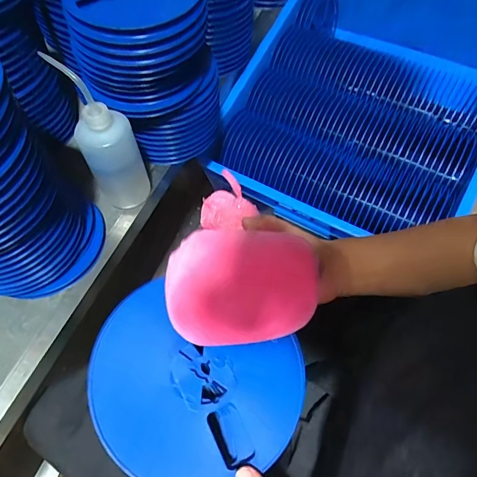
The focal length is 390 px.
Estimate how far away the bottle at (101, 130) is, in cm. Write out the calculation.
Endpoints: (63, 64), (123, 209)
True span ≈ 20.8 cm
Span in the image = sqrt((123 - 63)^2 + (209 - 64)^2) = 157 px
Depth = focal length * true span / span in the image = 390 * 20.8 / 157 = 51.7 cm
